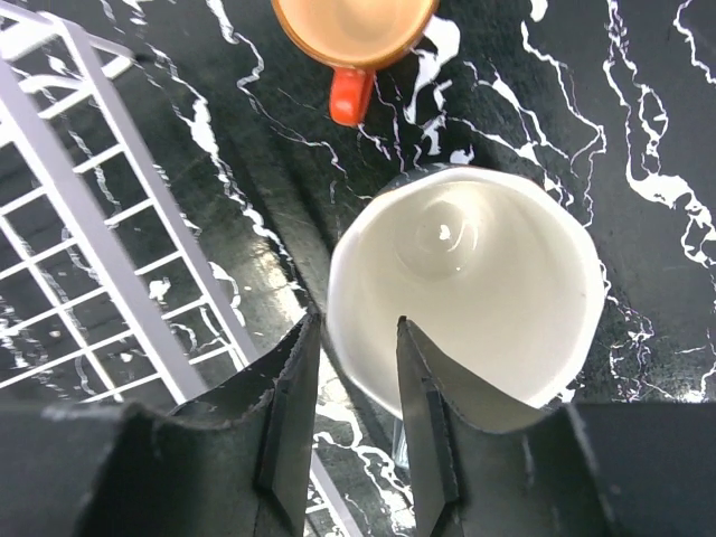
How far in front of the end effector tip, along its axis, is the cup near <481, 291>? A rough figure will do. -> 43mm
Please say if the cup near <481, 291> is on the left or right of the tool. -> right
